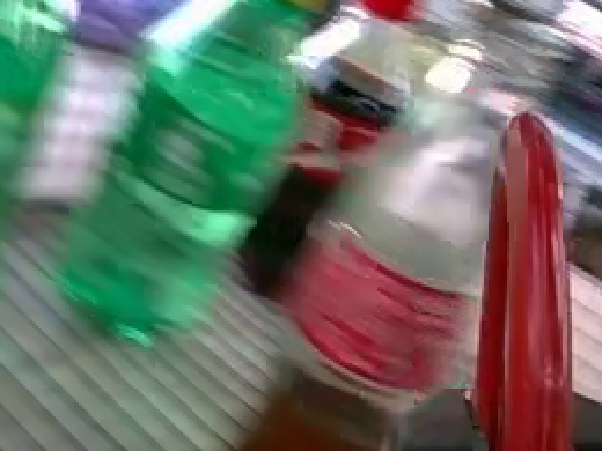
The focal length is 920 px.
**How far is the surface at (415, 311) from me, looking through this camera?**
0.249 metres.

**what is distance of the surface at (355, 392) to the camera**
0.257 metres.

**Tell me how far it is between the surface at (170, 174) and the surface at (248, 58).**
0.048 metres.

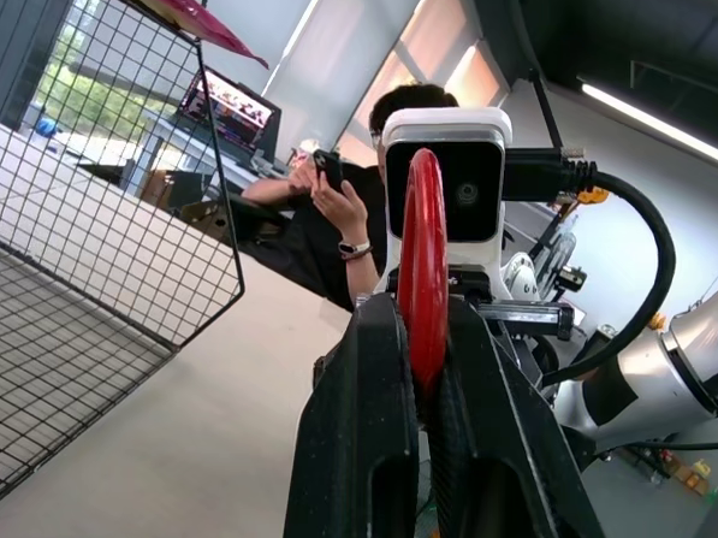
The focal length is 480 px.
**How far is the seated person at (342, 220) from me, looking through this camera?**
0.966 metres.

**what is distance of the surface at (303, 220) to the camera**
1.179 metres.

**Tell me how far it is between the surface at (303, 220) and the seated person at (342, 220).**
0.237 metres.

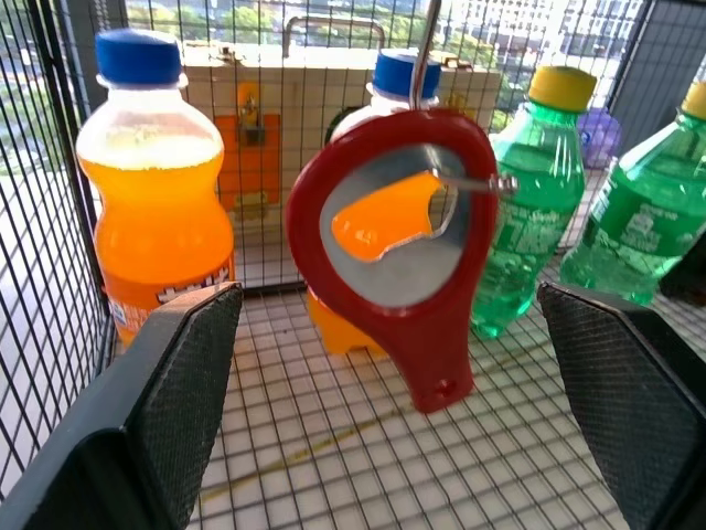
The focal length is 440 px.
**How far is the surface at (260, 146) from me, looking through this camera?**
0.317 metres.

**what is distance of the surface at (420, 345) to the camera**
0.113 metres.

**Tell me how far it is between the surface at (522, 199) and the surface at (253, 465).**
0.186 metres.

